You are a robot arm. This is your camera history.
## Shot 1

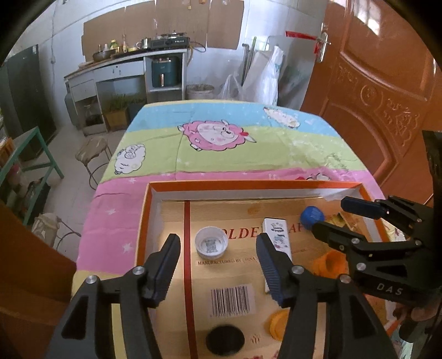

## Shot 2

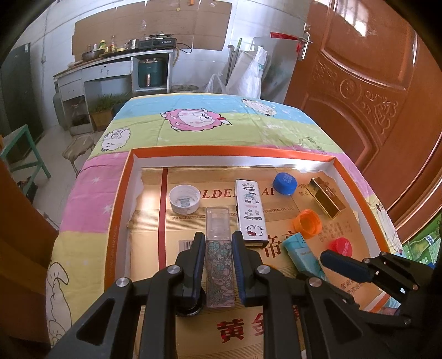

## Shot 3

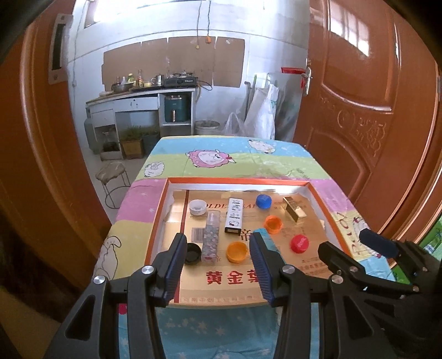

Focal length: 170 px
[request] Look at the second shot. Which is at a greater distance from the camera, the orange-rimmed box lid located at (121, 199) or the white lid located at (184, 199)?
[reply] The white lid.
